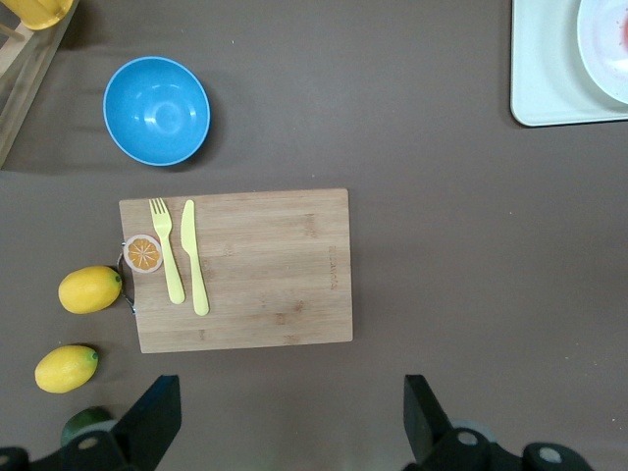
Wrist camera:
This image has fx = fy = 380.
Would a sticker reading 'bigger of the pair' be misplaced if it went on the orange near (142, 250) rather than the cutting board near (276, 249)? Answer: yes
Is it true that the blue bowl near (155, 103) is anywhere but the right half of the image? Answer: yes
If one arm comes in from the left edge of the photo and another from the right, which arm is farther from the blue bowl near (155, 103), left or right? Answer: right
